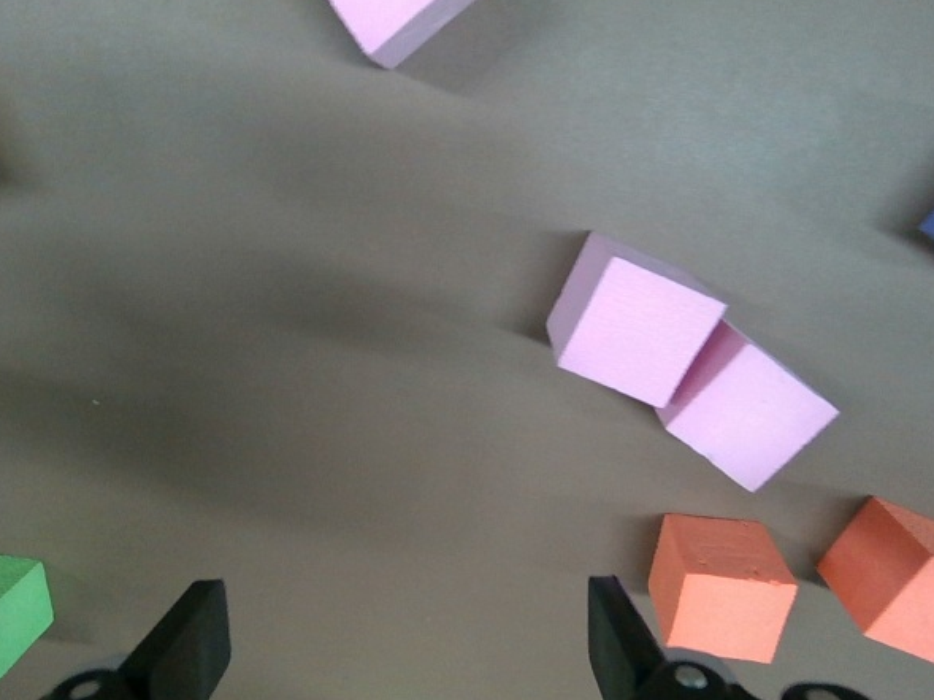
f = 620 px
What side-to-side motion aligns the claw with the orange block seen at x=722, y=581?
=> 166 mm to the right or so.
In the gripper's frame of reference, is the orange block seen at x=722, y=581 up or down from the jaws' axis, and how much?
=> It's 83 mm down.
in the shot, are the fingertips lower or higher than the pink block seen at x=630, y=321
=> In the shot, the fingertips appear lower than the pink block seen at x=630, y=321.
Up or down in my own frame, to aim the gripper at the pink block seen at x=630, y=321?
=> Move the gripper up.
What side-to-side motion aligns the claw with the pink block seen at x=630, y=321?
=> 98 mm to the right or so.
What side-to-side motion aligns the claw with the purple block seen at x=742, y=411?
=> 159 mm to the right or so.
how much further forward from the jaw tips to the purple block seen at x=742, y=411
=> I'd say 142 mm.
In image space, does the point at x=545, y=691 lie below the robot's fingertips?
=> Yes.
